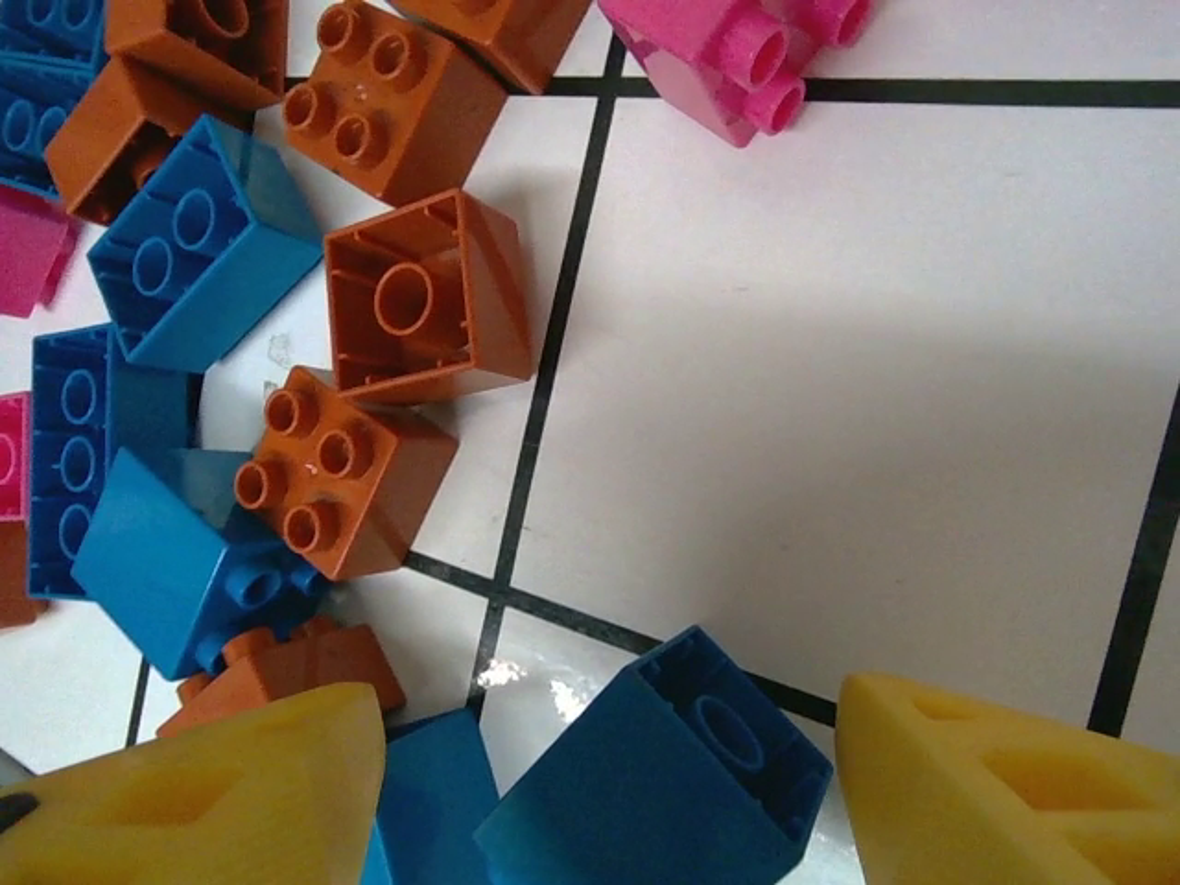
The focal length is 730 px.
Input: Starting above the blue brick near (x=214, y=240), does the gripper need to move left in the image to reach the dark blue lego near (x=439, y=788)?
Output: no
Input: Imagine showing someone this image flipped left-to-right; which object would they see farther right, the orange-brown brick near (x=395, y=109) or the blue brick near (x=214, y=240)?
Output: the blue brick
